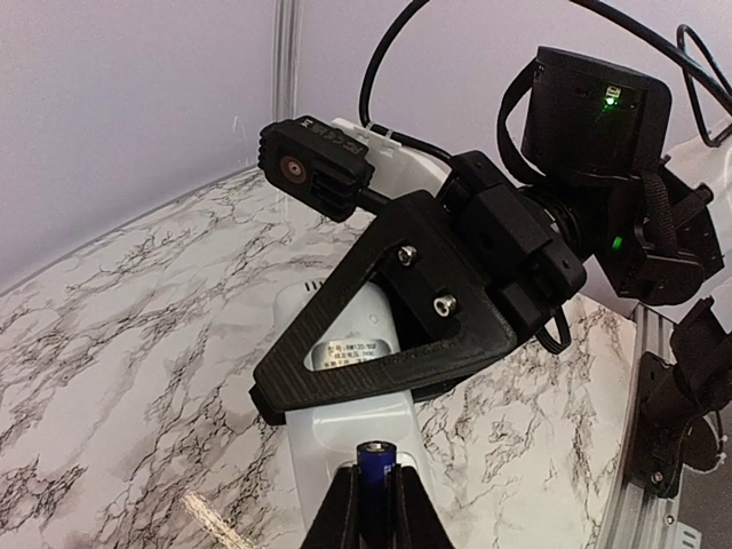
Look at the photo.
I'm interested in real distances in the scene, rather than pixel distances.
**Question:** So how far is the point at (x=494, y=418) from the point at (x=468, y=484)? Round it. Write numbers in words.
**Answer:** three inches

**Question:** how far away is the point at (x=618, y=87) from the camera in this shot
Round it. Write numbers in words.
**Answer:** five inches

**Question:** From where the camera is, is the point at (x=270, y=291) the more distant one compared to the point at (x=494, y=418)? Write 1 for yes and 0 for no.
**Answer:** 1

